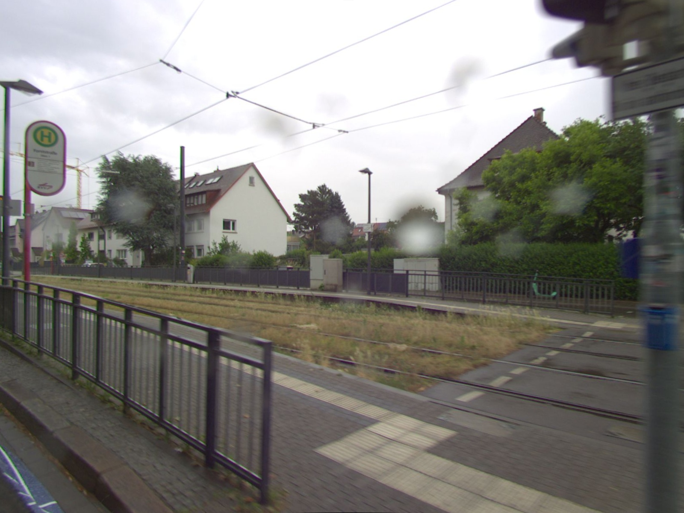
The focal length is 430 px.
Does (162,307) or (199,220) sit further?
(199,220)

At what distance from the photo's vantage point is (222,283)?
2278cm

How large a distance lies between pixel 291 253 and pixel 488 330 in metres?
39.8

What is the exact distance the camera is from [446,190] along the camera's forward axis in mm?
33478

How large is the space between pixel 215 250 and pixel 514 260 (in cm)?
3371

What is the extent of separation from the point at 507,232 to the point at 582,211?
3.69m

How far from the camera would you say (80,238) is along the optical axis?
6821 centimetres

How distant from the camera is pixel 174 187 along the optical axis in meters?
43.9

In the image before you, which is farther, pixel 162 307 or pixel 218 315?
pixel 162 307

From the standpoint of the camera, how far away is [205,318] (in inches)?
481

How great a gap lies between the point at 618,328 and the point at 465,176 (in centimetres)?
2550

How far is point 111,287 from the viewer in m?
25.5

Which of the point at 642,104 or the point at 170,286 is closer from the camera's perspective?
the point at 642,104

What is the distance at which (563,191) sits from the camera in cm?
1706

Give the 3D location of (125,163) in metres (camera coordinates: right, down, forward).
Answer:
(-21.51, -8.95, 42.81)

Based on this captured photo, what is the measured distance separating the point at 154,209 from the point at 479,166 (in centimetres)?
3111

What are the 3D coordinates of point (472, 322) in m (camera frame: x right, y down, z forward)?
(3.20, 1.58, 10.40)

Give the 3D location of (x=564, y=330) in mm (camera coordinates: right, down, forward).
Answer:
(4878, 1588, 9271)

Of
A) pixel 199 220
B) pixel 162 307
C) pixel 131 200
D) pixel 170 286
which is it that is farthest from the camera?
pixel 199 220

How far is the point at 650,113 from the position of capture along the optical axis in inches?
75.4

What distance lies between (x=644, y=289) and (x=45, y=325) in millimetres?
17823

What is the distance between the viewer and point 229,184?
47.7 m

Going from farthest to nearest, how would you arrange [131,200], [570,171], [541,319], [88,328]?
[131,200] → [570,171] → [541,319] → [88,328]
